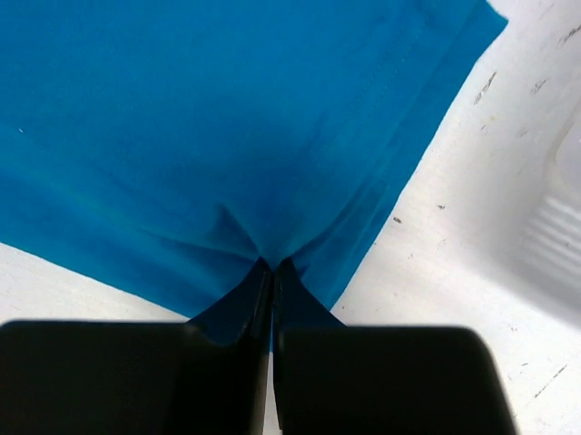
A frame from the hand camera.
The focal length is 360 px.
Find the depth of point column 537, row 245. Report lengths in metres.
0.18 metres.
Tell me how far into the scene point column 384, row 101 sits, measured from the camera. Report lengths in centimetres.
The camera is 15 centimetres from point column 384, row 101.
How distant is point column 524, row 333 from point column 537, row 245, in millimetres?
About 52 millimetres.
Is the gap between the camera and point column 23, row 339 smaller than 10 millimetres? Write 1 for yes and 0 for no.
0
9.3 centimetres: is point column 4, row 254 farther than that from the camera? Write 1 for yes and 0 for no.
1
